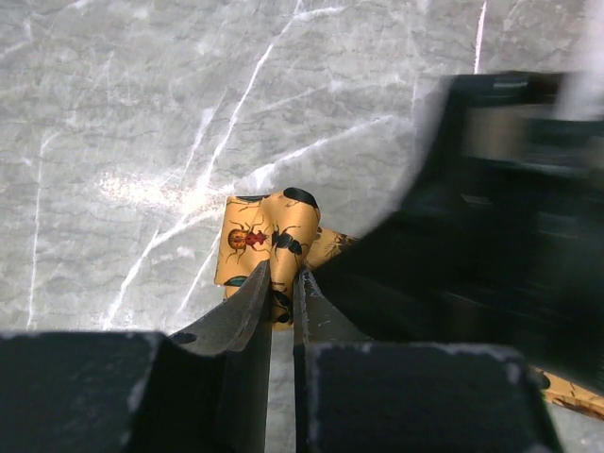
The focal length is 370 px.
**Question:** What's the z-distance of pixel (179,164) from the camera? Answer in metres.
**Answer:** The camera is 0.194 metres from pixel (179,164).

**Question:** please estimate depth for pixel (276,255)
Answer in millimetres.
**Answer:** Looks like 132 millimetres.

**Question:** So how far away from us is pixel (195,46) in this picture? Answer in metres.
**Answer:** It's 0.199 metres away.

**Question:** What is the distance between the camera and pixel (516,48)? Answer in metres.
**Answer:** The camera is 0.221 metres from pixel (516,48).

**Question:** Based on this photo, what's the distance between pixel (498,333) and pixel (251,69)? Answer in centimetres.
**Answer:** Roughly 17.6 centimetres in a straight line.

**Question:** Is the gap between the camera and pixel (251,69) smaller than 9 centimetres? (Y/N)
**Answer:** N

